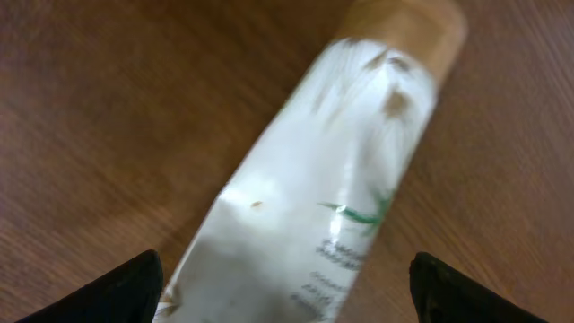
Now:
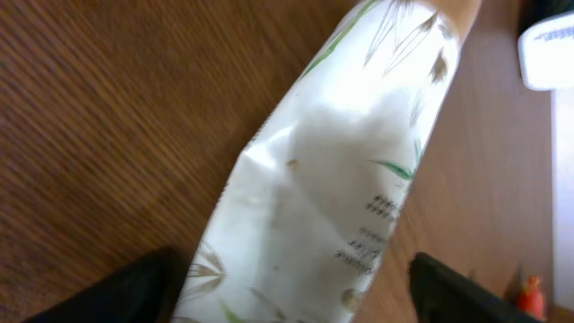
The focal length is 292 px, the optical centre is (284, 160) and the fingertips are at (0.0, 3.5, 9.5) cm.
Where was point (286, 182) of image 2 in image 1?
[251, 222]
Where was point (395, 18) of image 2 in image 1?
[345, 60]
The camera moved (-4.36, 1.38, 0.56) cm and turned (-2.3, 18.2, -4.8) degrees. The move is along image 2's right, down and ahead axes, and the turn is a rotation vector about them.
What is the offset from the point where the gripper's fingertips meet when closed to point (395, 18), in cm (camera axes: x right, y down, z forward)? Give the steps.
Same point in image 1: (345, 60)
Lens distortion: small
Corrected for the turn = (345, 60) rotated by (2.3, -18.2, 4.8) degrees = (260, 50)
Parallax in x = 260 - 395 = -135 px
Pixels from centre = 260 - 284 = -24 px
Depth = (focal length * move right - pixels from centre * move ahead) / parallax = (292 * (-4.36) - (-24) * 0.56) / (-135) = (-1273.12 - (-13.44)) / (-135) = -1259.68 / (-135) = 9.3 cm
Right of the camera = (x - centre x) * depth / focal length = (395 - 284) * 9.3 / 292 = 3.5 cm
Down from the camera = (y - centre y) * depth / focal length = (18 - 160) * 9.3 / 292 = -4.5 cm
From the fingertips = (right, down, depth) - fingertips = (3.5, -4.5, 9.3) - (0.0, 3.5, 9.5) = (3.5, -8.0, -0.2) cm
Between the fingers? no
